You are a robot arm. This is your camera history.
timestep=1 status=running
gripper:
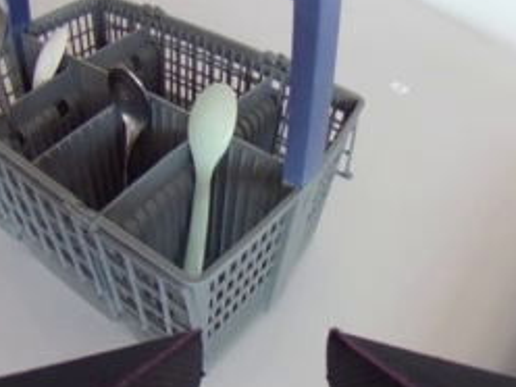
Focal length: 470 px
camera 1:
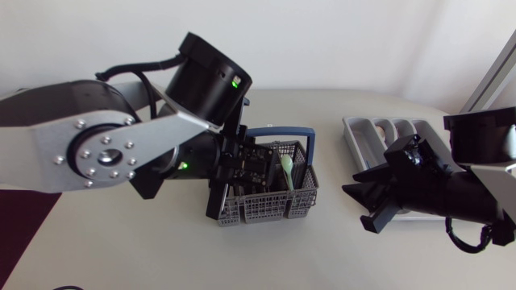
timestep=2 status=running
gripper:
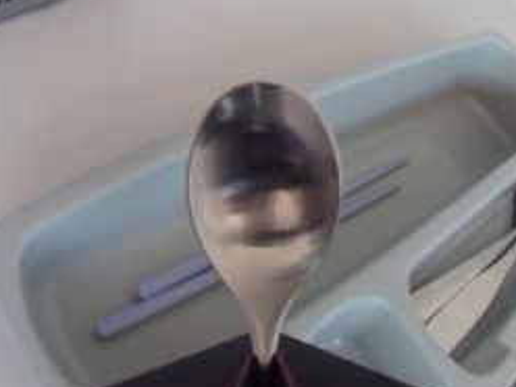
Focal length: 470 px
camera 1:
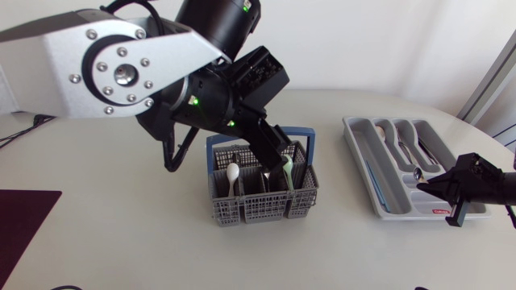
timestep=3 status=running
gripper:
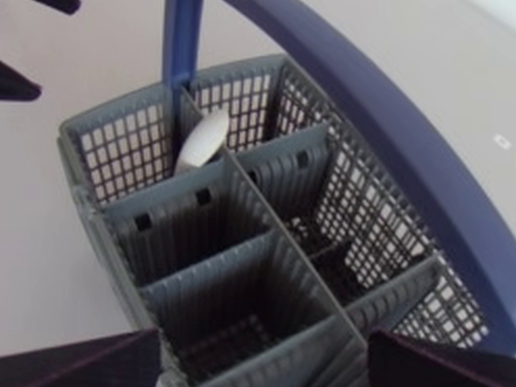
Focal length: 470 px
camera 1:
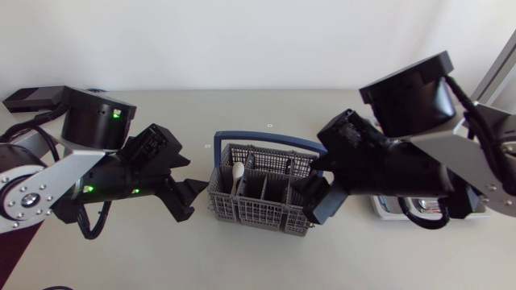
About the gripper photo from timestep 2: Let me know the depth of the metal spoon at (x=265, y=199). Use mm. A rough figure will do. 82 mm
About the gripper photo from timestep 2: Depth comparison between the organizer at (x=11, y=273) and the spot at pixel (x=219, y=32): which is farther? The spot at pixel (x=219, y=32)
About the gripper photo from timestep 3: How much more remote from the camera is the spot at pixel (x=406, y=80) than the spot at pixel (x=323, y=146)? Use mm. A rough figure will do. 211 mm
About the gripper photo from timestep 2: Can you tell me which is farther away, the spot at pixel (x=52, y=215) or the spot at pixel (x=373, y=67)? The spot at pixel (x=373, y=67)
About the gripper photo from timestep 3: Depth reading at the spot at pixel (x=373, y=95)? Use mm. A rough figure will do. 125 mm
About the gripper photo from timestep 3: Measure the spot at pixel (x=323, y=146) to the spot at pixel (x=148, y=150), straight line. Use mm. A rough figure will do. 109 mm
